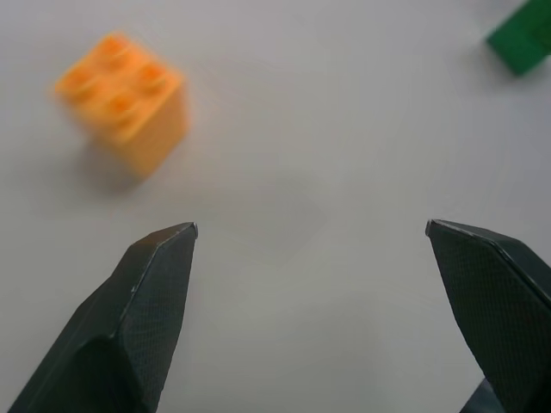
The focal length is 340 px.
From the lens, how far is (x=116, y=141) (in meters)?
0.12

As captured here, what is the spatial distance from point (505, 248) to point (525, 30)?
16.8cm

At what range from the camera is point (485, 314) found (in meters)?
0.07

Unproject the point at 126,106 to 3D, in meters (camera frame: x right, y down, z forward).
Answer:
(-0.052, -0.035, 0.117)

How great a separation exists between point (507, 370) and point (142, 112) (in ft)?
0.41

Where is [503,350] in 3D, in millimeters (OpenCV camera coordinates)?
(46, 29, 68)

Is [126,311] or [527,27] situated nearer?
[126,311]

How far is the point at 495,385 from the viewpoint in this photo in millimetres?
70

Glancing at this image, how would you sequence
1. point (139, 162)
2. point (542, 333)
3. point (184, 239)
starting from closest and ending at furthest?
point (542, 333)
point (184, 239)
point (139, 162)

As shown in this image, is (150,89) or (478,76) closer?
(150,89)

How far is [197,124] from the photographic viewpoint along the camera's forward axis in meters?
0.15

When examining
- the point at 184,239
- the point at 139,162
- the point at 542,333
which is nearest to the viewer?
the point at 542,333

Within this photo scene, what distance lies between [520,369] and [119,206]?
0.14 meters

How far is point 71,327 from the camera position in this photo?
58 millimetres

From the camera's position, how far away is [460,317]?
8.3 cm

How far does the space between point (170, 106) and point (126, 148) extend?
0.076 ft

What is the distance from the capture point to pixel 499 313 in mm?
69

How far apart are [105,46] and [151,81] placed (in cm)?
2.2

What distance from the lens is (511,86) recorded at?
6.99 inches

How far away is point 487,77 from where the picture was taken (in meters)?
0.18

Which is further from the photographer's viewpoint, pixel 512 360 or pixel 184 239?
pixel 184 239

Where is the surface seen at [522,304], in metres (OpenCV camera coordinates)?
(0.046, 0.018, 0.063)

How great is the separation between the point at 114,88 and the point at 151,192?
4.3 cm
